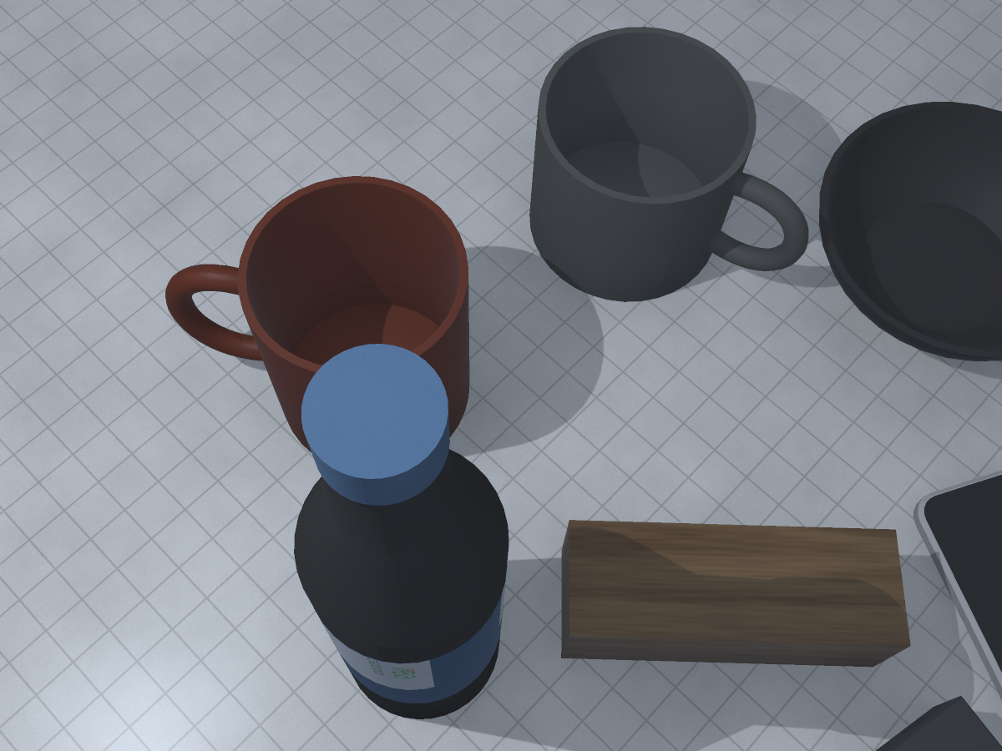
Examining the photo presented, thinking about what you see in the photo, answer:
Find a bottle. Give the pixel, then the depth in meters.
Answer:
(400, 535), 0.259 meters

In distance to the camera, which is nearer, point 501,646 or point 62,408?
point 501,646

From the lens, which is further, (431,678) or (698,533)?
(698,533)

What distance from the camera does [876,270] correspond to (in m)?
0.51

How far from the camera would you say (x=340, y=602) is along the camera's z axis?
0.29 meters

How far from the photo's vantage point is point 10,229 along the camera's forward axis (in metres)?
0.51

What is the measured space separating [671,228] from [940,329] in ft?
0.46

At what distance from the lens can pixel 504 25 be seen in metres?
0.57

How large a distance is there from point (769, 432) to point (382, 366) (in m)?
0.28

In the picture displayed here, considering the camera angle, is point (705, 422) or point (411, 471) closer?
point (411, 471)

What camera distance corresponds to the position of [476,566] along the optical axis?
29.5 centimetres

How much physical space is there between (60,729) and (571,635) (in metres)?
0.20

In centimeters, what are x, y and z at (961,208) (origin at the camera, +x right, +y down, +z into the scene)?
(21.4, -7.8, 52.4)

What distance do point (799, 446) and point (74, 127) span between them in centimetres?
36.7

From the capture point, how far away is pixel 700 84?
482 millimetres

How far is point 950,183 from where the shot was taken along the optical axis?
52.3cm

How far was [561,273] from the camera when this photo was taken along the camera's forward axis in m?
0.51

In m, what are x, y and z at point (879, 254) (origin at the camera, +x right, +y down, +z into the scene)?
(0.173, -0.055, 0.513)
